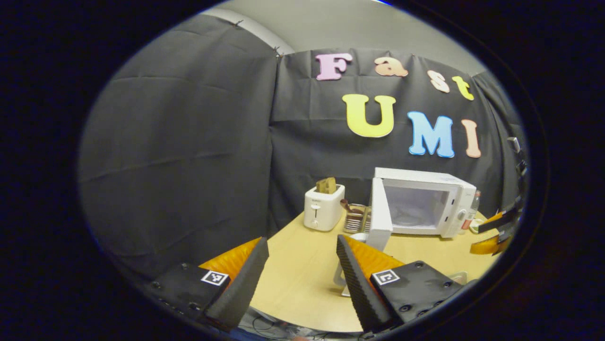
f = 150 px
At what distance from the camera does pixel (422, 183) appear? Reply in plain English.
In camera coordinates, pixel (422, 183) has a depth of 39.0 centimeters.

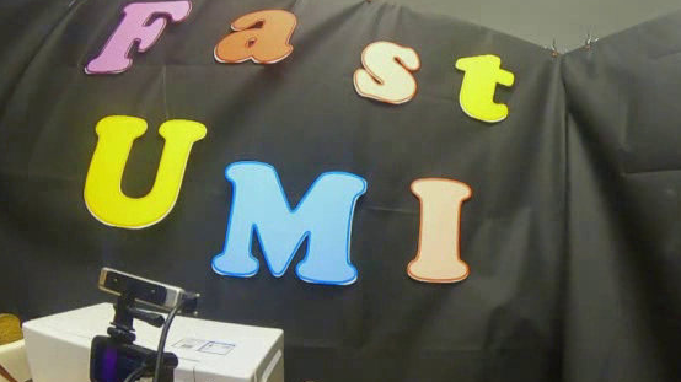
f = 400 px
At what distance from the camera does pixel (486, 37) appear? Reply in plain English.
In camera coordinates, pixel (486, 37) has a depth of 121.3 centimeters.

